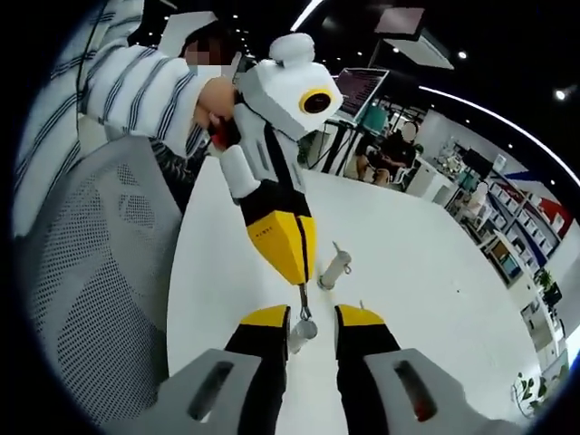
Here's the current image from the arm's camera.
Which object, the surface at column 158, row 274 or the surface at column 368, row 86, has more distance to the camera? -> the surface at column 368, row 86
camera distance: the surface at column 430, row 99 less than the surface at column 345, row 318? -> no
Depth reading at the surface at column 352, row 237 (metres)? A rough figure will do. -> 0.38 m
What's the camera's distance to the surface at column 290, row 225 (metres)? A rough figure will do. -> 0.12 m
Are the camera and the surface at column 284, row 62 separated by more than 0.05 m? -> yes
